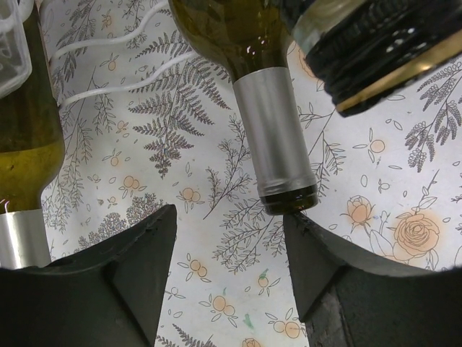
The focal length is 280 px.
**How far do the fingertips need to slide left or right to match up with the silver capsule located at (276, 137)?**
right: 2.4 cm

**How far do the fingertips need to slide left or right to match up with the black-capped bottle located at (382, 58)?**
right: 2.8 cm

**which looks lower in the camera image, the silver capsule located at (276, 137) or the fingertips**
the fingertips

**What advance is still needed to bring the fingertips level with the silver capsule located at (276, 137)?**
2.1 cm

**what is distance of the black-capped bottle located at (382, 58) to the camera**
4.8 cm

